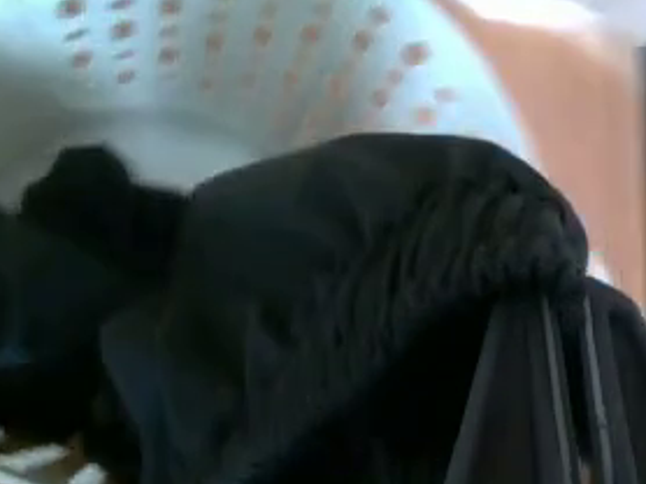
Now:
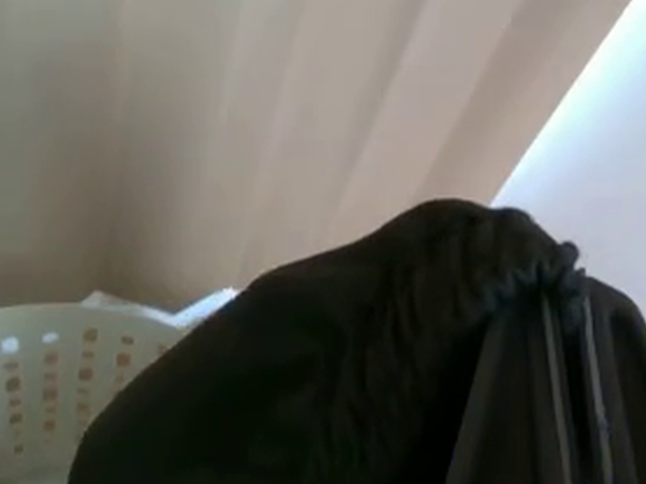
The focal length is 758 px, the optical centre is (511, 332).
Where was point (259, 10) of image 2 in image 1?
out of view
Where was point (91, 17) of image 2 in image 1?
out of view
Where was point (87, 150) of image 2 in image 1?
out of view
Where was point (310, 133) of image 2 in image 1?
out of view
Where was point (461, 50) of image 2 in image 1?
out of view
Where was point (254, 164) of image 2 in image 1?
out of view
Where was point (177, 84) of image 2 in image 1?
out of view
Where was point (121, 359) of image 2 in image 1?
out of view
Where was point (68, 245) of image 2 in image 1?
out of view
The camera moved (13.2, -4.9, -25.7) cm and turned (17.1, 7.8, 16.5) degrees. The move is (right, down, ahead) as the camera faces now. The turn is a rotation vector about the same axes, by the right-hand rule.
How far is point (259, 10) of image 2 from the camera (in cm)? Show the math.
In image 1: out of view, so can't triangulate
Depth by eye ≈ 71.6 cm
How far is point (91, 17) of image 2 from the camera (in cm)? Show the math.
In image 1: out of view, so can't triangulate
Depth by eye ≈ 66.4 cm
